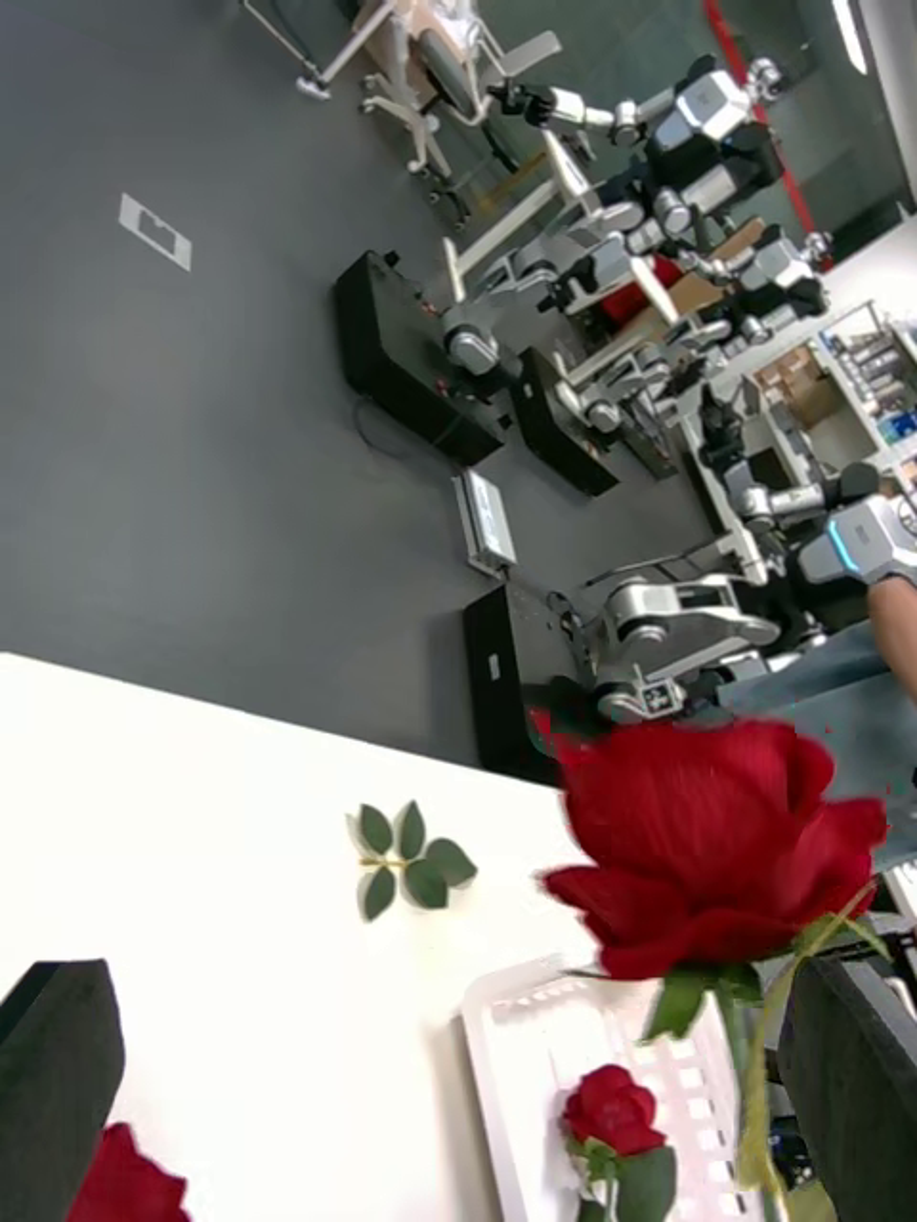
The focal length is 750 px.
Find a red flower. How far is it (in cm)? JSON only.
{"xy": [610, 1104], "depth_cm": 61.7}
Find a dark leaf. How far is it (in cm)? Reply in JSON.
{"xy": [453, 863], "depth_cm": 68.5}
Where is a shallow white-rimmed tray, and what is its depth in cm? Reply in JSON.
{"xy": [526, 1041], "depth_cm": 64.3}
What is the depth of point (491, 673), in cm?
225.8
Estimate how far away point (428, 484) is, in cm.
268.8
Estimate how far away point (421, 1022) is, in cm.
57.9
